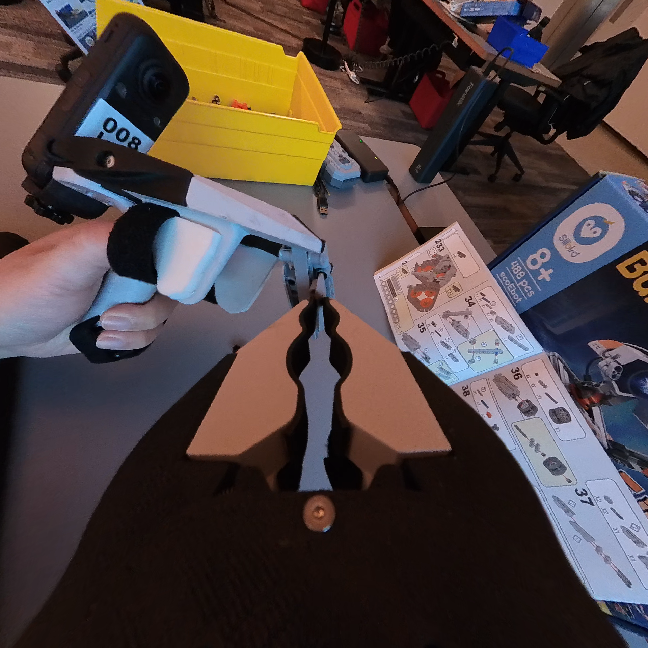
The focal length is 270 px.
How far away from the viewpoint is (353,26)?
2.735m

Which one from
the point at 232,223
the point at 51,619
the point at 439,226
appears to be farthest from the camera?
the point at 439,226

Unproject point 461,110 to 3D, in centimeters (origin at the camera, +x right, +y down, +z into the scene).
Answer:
(23.4, -36.2, 46.2)

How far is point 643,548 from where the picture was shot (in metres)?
0.196

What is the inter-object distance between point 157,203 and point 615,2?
8.018 m

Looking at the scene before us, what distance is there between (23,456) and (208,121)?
0.368 metres

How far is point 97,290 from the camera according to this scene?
0.151m

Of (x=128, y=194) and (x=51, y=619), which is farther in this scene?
(x=128, y=194)

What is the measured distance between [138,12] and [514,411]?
66.3 centimetres

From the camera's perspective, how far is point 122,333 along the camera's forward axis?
162 millimetres

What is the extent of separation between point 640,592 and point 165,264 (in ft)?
1.248

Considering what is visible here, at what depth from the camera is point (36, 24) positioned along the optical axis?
1.535 metres

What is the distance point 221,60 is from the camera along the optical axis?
0.428 meters

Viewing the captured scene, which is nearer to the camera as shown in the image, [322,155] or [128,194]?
[128,194]

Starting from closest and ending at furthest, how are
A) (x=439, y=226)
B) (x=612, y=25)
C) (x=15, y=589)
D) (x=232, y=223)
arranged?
(x=232, y=223) → (x=15, y=589) → (x=439, y=226) → (x=612, y=25)

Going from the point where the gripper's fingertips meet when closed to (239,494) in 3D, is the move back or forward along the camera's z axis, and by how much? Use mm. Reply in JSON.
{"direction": "back", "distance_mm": 100}

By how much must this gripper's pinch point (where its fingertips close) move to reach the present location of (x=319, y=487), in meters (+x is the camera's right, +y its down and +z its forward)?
(-0.003, 0.162, 0.095)

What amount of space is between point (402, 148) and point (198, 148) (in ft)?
1.569

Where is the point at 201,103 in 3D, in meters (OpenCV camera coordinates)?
(-0.136, -0.245, 0.303)

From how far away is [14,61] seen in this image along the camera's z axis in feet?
4.454

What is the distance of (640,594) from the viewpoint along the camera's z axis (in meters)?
0.194

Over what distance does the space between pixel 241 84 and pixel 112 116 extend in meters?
0.407

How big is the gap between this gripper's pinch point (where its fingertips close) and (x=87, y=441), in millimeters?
222

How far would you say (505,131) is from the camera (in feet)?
9.916

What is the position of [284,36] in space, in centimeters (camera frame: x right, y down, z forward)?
(-37.2, -269.3, 254.7)

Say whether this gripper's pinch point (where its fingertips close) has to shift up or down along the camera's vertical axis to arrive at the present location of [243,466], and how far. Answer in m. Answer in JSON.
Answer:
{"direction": "down", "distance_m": 0.046}

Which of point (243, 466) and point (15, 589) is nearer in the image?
point (243, 466)
